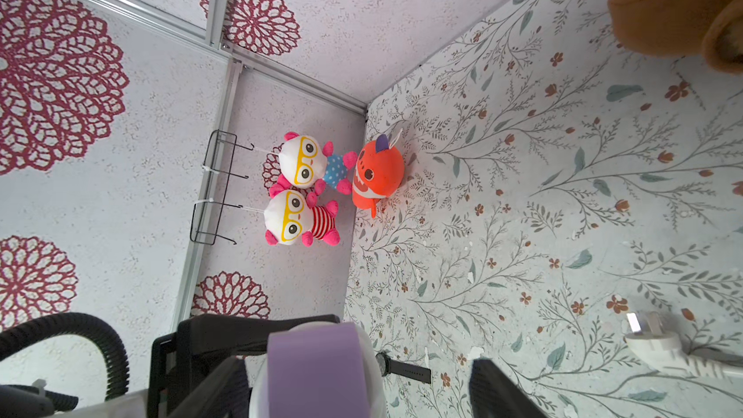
Which side of the frame, left or right, is free of the white plug?
=> Left
Which image direction, left or right, takes a centred tool away from the brown plush toy?
=> Left
